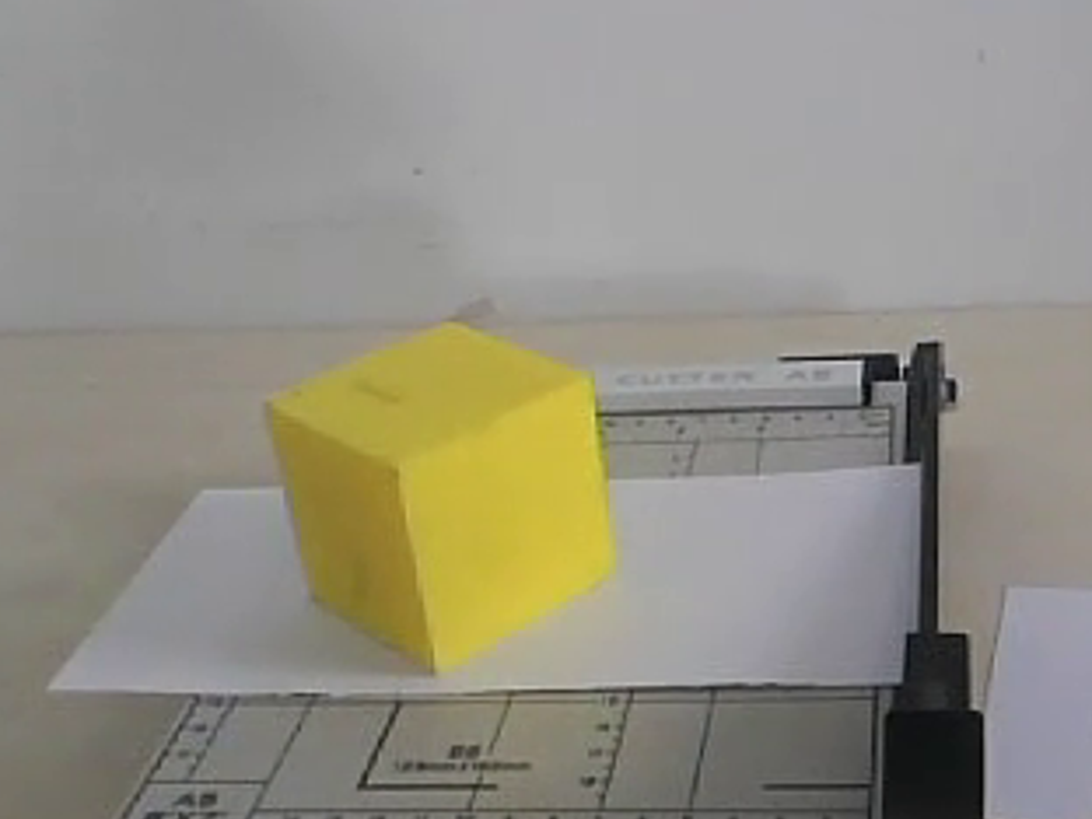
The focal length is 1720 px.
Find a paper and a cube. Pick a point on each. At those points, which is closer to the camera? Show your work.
Paper: pixel (754, 575), depth: about 45.9 cm
Cube: pixel (442, 453), depth: about 40.9 cm
Depths: 40.9 < 45.9
Closer to the camera: cube
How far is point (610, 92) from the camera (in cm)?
65.6
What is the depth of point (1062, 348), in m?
0.646
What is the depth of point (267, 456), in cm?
62.9
